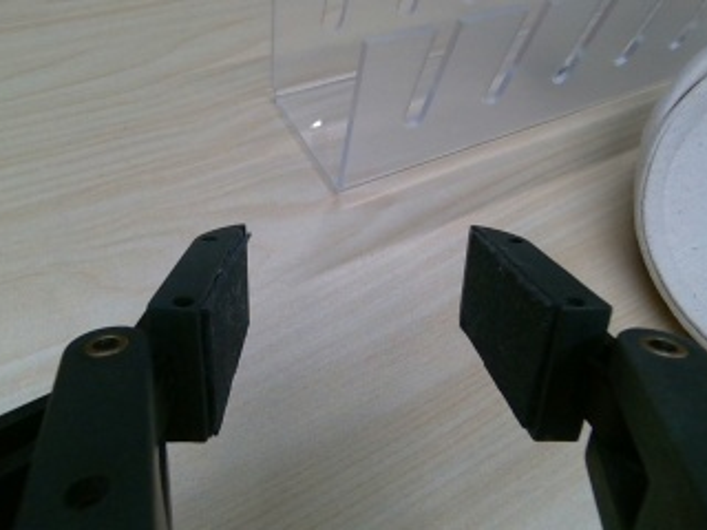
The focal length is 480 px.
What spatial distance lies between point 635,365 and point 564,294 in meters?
0.016

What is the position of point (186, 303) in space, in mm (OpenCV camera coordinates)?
(-27, 6, 76)

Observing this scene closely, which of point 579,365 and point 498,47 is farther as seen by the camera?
point 498,47

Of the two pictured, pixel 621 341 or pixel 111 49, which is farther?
pixel 111 49

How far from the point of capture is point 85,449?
0.052 meters

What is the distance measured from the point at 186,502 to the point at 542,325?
0.346 feet

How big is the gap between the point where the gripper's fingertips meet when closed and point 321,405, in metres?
0.063

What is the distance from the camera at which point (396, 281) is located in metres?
0.177

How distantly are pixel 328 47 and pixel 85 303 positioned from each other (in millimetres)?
148

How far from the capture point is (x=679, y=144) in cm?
19.2

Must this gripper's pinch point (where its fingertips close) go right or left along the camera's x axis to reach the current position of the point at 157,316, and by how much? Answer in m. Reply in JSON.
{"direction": "left", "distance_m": 0.029}

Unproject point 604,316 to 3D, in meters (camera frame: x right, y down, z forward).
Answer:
(0.040, 0.008, 0.079)

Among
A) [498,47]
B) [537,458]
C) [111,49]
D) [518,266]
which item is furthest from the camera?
[111,49]

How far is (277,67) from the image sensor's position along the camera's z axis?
209 mm

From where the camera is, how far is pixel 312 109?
0.218m

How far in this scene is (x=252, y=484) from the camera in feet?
0.436

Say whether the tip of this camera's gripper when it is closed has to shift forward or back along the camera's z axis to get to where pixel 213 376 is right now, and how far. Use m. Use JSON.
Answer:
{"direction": "back", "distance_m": 0.029}

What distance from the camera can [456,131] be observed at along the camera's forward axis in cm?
20.2

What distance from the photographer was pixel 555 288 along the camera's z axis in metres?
0.084

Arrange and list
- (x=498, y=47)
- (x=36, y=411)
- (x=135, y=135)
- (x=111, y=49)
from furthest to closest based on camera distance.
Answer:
(x=111, y=49)
(x=135, y=135)
(x=498, y=47)
(x=36, y=411)

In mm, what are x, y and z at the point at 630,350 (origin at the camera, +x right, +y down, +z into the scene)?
(41, 13, 73)

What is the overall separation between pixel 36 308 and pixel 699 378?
17.1cm

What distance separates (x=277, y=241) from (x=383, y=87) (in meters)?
0.066

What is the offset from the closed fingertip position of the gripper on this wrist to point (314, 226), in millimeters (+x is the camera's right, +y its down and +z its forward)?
(-14, -10, 77)

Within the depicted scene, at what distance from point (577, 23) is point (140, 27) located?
199mm

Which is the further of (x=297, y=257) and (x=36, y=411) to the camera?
(x=297, y=257)

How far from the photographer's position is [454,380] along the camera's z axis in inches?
6.29
